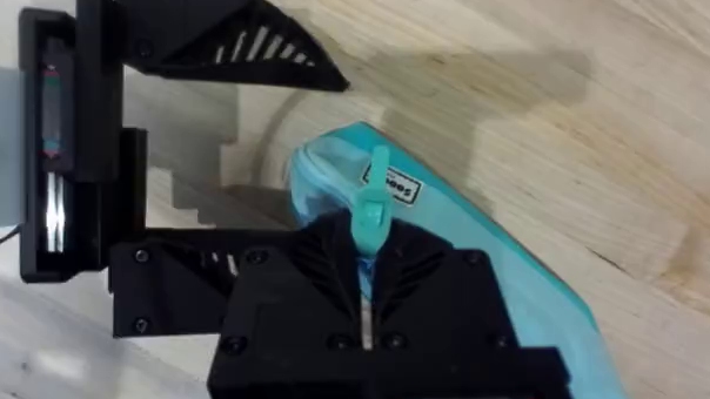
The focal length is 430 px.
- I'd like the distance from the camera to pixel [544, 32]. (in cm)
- Pixel [544, 32] sits about 26.0cm away.
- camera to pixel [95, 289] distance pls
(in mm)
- Roughly 315mm.
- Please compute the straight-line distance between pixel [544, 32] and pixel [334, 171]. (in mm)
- Estimated: 158mm.
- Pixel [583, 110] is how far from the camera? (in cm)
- Around 26.7cm.
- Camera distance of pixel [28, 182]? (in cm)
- The depth is 15.4cm.
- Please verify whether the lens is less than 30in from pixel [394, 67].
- yes
